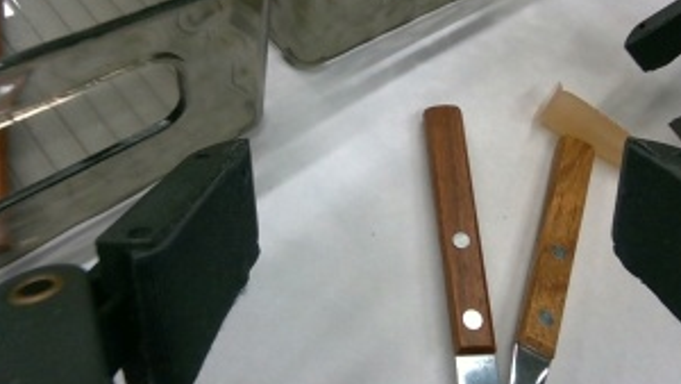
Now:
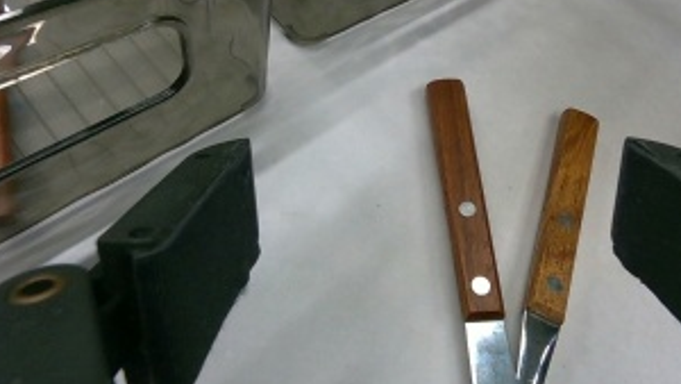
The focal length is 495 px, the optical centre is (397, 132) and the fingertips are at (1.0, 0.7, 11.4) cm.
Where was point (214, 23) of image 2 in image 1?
[213, 54]
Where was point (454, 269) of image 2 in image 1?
[446, 299]
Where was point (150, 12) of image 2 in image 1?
[147, 50]
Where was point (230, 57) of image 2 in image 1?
[228, 85]
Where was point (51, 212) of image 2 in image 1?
[46, 239]
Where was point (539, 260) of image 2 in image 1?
[531, 292]
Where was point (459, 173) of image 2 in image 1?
[454, 203]
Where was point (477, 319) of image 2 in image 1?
[468, 353]
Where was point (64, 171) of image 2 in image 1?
[61, 200]
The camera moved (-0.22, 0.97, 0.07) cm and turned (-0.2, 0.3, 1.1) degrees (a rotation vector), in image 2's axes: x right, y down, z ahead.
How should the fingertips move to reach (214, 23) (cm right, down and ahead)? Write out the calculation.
Same point in image 1: (213, 54)
Lens distortion: small
Corrected for the turn = (213, 54) rotated by (0.2, -0.3, -1.1) degrees = (208, 56)
Parallax in y = 56 − 23 = 33 px
Pixels from centre = 56 − 132 = -76 px
Depth = (focal length × move down − pixels from centre × move ahead) / parallax = (495 × 0.97 − (-76) × 0.07) / 33 = (480.15 − (-5.32)) / 33 = 485.47 / 33 = 14.7 cm
Right of the camera = (x − centre x) × depth / focal length = (214 − 397) × 14.7 / 495 = -5.4 cm
Down from the camera = (y − centre y) × depth / focal length = (23 − 132) × 14.7 / 495 = -3.2 cm
Offset = (right, down, depth) − fingertips = (-5.4, -3.2, 14.7) − (1.0, 0.7, 11.4) = (-6.4, -3.9, 3.3) cm
Between the fingers? no
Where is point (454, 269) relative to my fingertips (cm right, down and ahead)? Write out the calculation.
Same point in image 1: (446, 299)
Lens distortion: small
Corrected for the turn = (446, 299) rotated by (0.2, -0.3, -1.1) degrees = (447, 296)
Parallax in y = 296 − 269 = 27 px
Pixels from centre = 296 − 132 = 164 px
Depth = (focal length × move down − pixels from centre × move ahead) / parallax = (495 × 0.97 − 164 × 0.07) / 27 = (480.15 − 11.48) / 27 = 468.67 / 27 = 17.4 cm
Right of the camera = (x − centre x) × depth / focal length = (454 − 397) × 17.4 / 495 = 2.0 cm
Down from the camera = (y − centre y) × depth / focal length = (269 − 132) × 17.4 / 495 = 4.8 cm
Offset = (right, down, depth) − fingertips = (2.0, 4.8, 17.4) − (1.0, 0.7, 11.4) = (1.0, 4.1, 6.0) cm
Between the fingers? no
